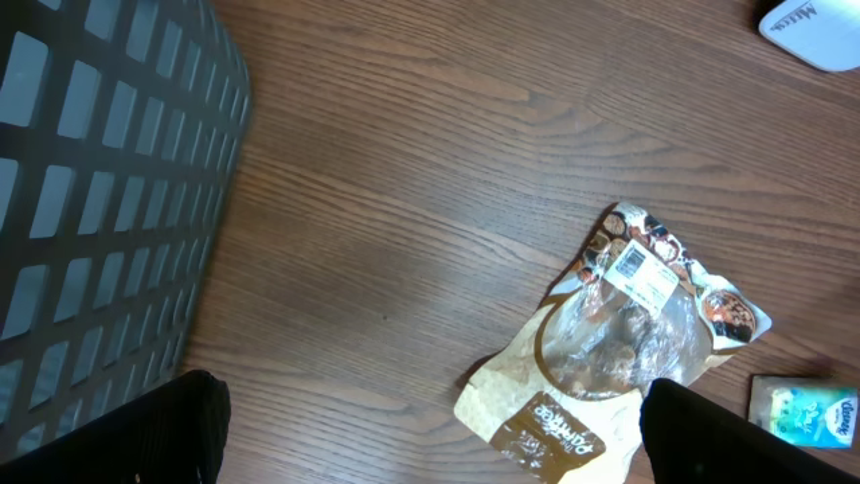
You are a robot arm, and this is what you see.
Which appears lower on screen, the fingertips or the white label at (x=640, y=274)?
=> the fingertips
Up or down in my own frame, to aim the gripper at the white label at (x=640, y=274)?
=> down
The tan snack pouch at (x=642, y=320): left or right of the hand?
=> right
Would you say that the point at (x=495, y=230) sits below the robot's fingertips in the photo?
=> no
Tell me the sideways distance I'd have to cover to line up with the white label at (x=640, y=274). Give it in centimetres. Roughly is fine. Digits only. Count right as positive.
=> 17
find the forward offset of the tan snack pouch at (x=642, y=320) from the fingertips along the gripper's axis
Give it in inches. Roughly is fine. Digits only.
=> 8
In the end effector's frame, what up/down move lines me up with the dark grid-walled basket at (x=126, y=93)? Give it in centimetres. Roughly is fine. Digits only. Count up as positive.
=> 5
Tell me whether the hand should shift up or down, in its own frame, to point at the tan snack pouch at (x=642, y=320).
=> down
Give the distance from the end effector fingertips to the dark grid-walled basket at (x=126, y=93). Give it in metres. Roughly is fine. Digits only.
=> 0.18
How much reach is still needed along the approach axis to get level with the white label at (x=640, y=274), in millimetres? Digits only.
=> 231
